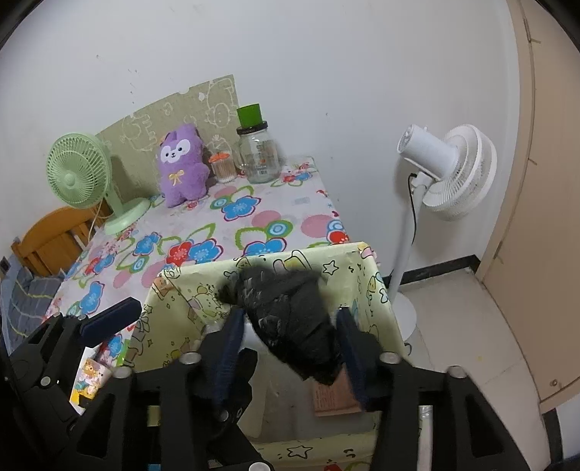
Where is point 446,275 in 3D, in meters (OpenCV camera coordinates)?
(0.865, 0.203, 1.083)

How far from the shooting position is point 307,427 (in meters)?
0.147

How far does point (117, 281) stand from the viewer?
36.1 cm

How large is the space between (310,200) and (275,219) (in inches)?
3.26

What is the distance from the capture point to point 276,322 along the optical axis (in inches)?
4.04

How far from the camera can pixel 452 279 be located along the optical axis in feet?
3.453

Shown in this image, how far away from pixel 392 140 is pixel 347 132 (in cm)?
15.1

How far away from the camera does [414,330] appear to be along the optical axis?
89.6 cm

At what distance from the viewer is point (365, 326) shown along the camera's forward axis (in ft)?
0.542

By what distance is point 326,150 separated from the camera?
25.86 inches

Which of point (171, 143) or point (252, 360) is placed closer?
point (252, 360)

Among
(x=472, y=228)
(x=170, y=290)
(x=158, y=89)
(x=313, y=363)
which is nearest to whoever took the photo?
(x=313, y=363)

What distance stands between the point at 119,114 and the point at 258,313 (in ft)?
2.474

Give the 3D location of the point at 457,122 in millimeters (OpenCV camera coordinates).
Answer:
(565, -400, 586)

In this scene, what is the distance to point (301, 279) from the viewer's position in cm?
11.9

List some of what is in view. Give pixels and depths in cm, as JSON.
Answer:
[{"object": "white standing fan", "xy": [448, 171], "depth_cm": 49.3}, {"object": "yellow cartoon-print box", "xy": [184, 297], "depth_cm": 21.4}, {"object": "soft cloth", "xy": [291, 320], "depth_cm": 10.2}]

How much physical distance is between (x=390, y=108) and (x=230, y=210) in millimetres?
538

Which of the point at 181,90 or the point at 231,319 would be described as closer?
the point at 231,319
